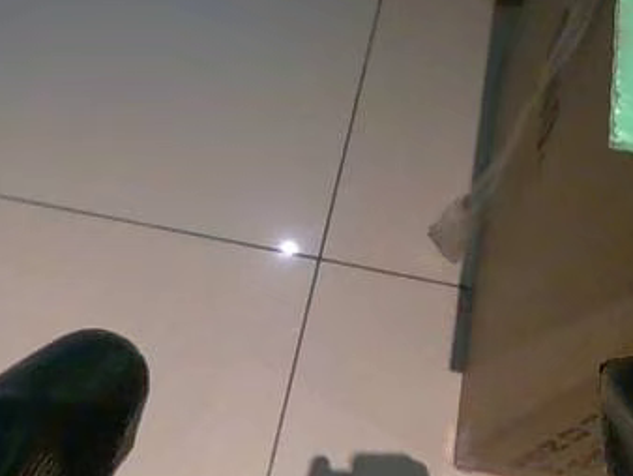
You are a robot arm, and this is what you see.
What distance separates the spot at pixel x=51, y=431 from the camera? Report lengths in cm.
=> 7.3
How far apart, point to point, are the spot at pixel x=60, y=418 and the spot at pixel x=186, y=244? Report lengths in cm.
=> 74.4
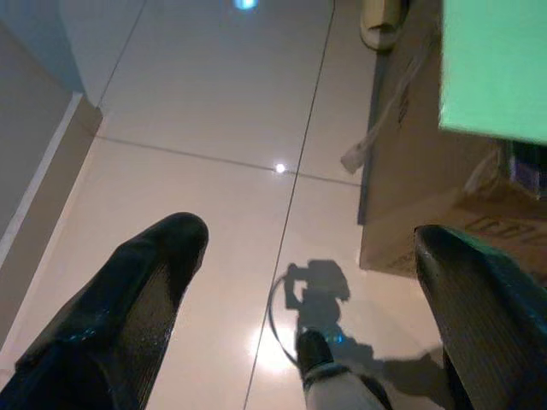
What distance separates the spot at pixel x=146, y=62 from the camera? Report lengths in cm.
=> 91.3
How far apart, point to point, are the spot at pixel x=146, y=62 and the spot at pixel x=53, y=283? Report lengths in cm.
=> 59.3
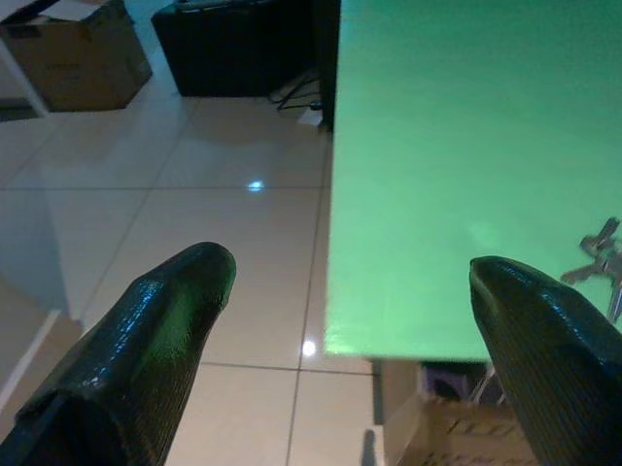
What distance separates the spot at pixel x=100, y=324 from the camera? Report lengths in cm.
=> 6.6
How far apart, point to point, are the spot at pixel x=494, y=326 and the spot at pixel x=100, y=324? Report lengths in cm.
=> 8.1
